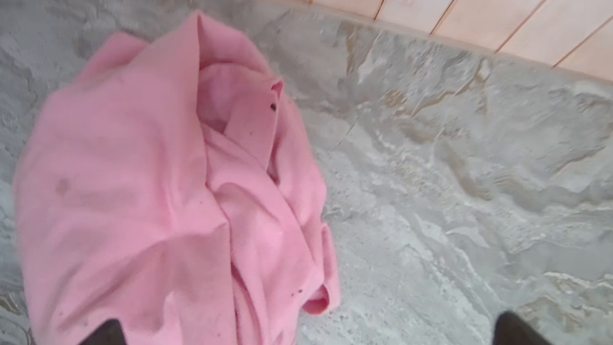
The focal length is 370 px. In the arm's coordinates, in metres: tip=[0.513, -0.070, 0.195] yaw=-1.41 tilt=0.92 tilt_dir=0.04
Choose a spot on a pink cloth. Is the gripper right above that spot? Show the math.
Pink cloth: pixel (170, 189)
Spot straight below the gripper: (271, 326)
Offset right in the picture ≈ -0.062 m
Offset up in the picture ≈ 0.069 m
Picture right, in the arm's axes = (cos(yaw), sin(yaw)) = (cos(-1.41), sin(-1.41)) = (0.160, -0.987)
Picture up, in the arm's axes = (-sin(yaw), cos(yaw)) = (0.987, 0.160)
Move = offset right × picture right + offset up × picture up = -0.062 × (0.160, -0.987) + 0.069 × (0.987, 0.160) = (0.058, 0.072) m
Goal = tip + move = (0.513, -0.070) + (0.058, 0.072) = (0.571, 0.002) m
Distance to move = √(0.058² + 0.072²) = 0.092 m
Lined up (within 0.02 m)? 0.092 ≥ 0.02, so no
